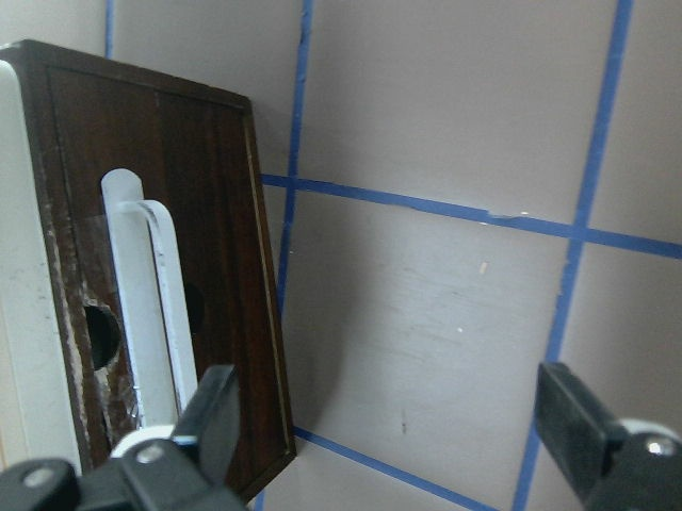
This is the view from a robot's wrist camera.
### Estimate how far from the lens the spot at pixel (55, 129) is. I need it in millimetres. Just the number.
281

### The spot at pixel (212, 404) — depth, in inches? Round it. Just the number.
5

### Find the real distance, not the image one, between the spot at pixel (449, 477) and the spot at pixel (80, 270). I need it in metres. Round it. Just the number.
0.32

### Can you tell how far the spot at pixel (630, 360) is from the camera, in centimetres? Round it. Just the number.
34

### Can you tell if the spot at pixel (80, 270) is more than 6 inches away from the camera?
Yes.

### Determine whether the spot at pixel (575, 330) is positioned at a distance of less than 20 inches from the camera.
Yes.

